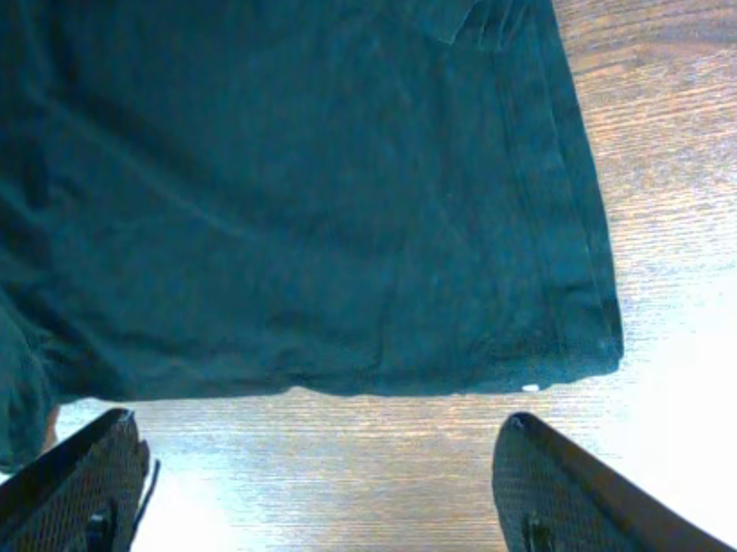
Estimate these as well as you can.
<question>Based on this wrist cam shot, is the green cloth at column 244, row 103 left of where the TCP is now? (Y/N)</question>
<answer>Y</answer>
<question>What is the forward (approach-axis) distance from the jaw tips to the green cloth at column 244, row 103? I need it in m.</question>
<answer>about 0.277 metres</answer>
